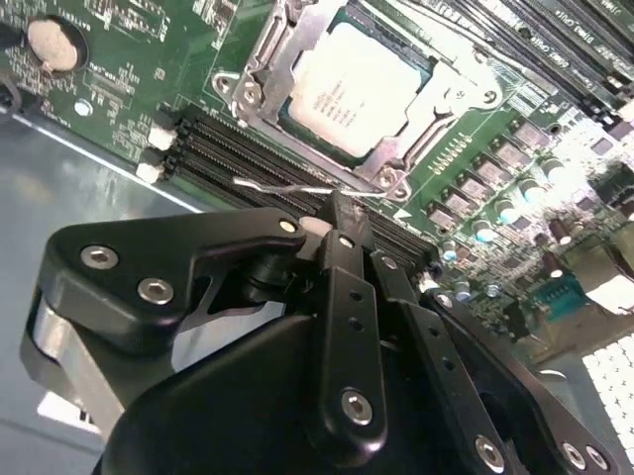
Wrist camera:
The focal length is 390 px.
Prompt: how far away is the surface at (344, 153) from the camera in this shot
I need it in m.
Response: Approximately 0.177 m.

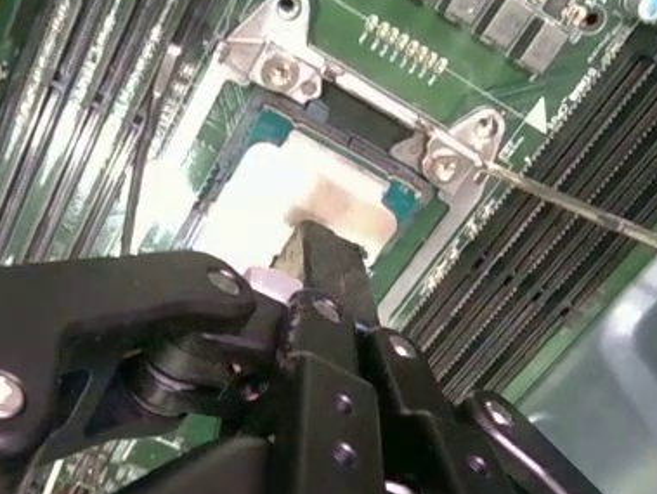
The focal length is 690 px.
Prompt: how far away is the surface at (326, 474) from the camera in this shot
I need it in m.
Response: Approximately 0.075 m.

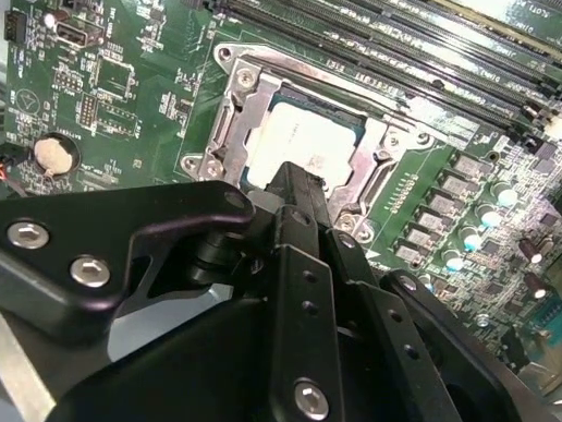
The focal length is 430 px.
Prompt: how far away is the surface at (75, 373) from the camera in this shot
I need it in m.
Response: Approximately 0.064 m.

